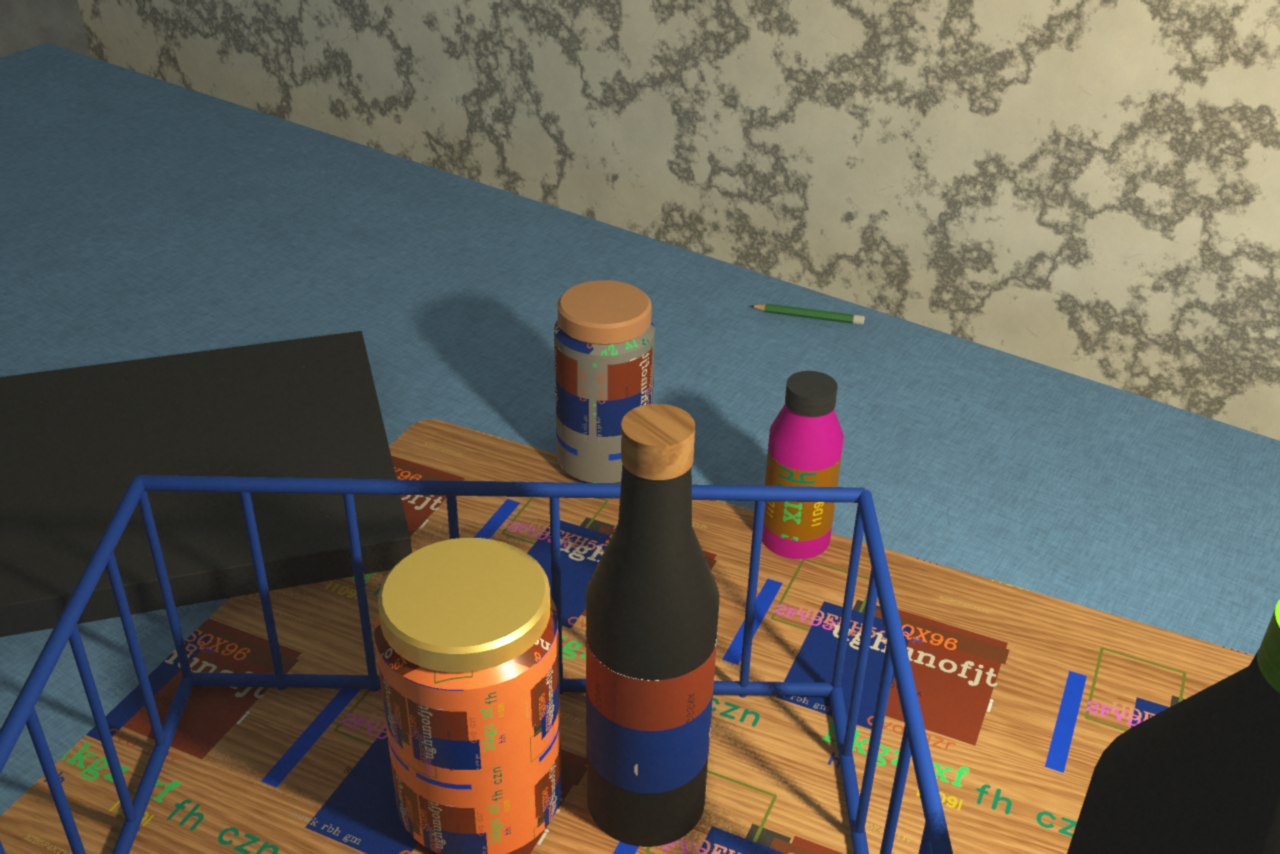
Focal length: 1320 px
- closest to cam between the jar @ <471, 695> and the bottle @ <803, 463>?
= jar
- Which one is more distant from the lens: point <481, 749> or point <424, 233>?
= point <424, 233>
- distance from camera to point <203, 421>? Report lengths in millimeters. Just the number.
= 892
